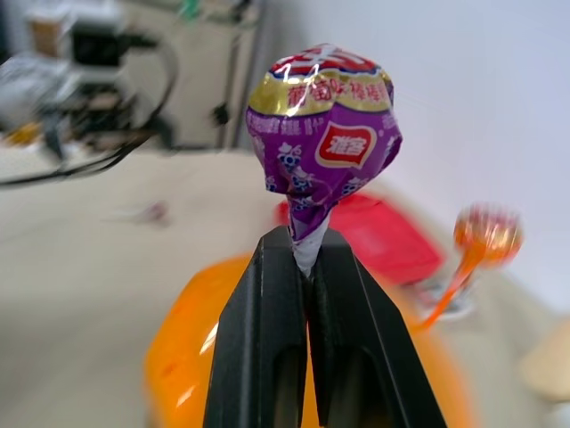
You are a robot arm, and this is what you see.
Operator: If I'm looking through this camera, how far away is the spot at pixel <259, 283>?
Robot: 6.6 centimeters
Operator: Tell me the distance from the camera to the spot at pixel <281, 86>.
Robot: 6.9 centimeters
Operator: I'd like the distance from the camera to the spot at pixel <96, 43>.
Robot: 27.4 centimeters
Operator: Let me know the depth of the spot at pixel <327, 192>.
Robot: 6.9 centimeters
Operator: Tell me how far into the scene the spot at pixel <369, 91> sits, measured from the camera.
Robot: 6.8 centimeters
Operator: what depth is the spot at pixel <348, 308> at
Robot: 6.3 centimeters
